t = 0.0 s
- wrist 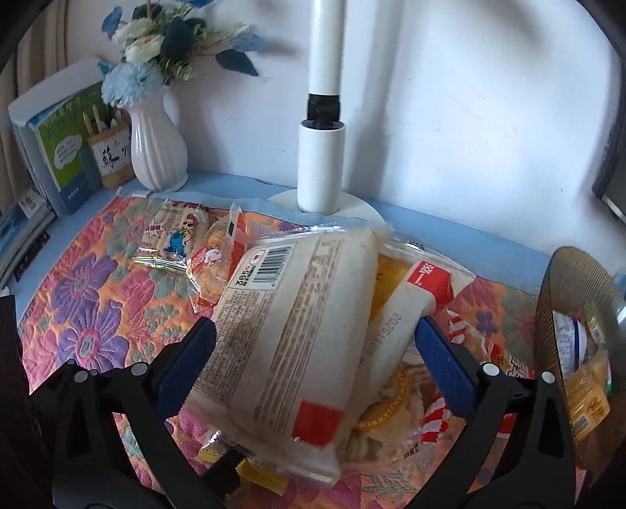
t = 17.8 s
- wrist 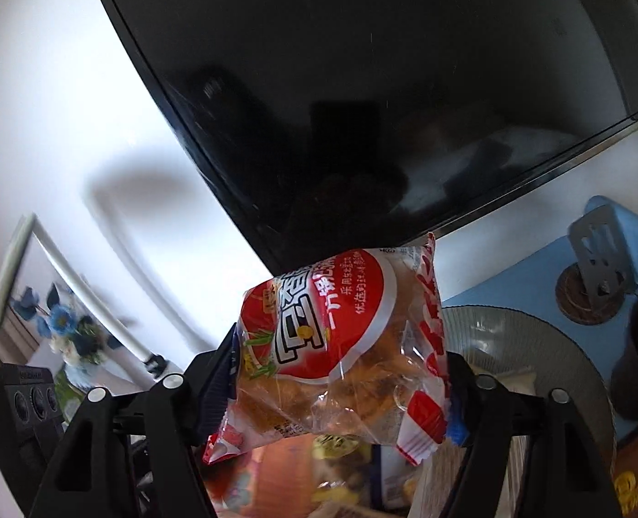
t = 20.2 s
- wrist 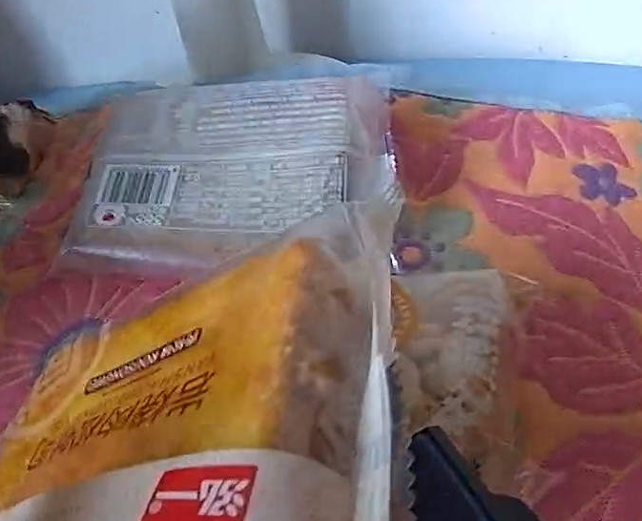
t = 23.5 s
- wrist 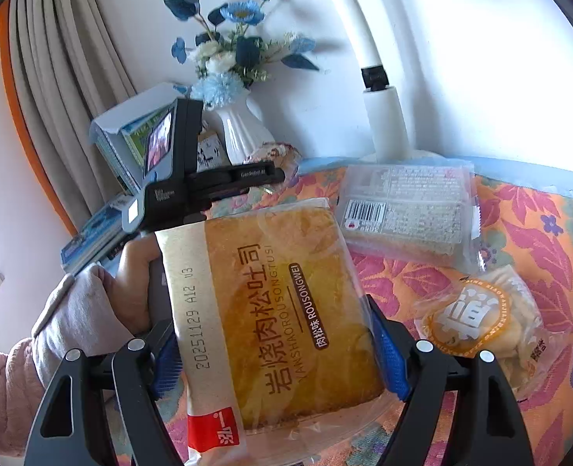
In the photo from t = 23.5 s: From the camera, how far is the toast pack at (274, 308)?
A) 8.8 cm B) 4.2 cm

A

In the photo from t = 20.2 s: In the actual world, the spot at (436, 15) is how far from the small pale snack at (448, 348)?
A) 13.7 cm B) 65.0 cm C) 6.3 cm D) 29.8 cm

D

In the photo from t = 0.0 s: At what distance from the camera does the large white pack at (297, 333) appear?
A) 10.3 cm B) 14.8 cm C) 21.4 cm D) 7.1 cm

A

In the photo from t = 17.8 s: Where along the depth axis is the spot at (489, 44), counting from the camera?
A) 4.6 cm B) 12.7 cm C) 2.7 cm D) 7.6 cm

B

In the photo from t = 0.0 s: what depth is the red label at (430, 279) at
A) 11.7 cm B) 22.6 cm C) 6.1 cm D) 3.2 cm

A

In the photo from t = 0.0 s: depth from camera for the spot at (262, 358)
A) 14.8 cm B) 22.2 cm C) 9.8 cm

C

